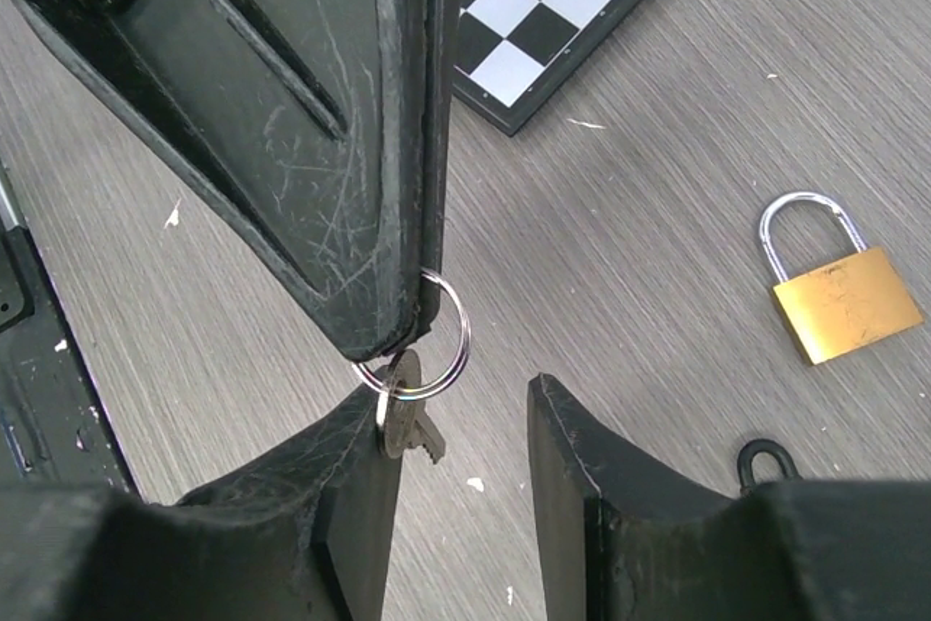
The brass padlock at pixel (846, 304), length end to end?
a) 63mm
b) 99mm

b

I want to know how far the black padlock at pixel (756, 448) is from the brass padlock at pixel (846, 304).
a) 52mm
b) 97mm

b

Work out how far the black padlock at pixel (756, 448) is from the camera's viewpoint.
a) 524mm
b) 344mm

b

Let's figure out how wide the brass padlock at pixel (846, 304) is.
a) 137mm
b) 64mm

b

